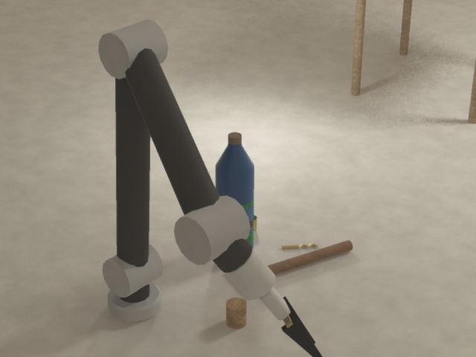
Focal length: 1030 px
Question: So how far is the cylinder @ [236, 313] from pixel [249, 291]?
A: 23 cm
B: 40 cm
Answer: B

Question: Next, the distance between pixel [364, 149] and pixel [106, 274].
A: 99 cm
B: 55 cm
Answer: A

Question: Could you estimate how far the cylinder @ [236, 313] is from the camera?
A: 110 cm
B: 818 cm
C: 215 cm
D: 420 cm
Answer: C

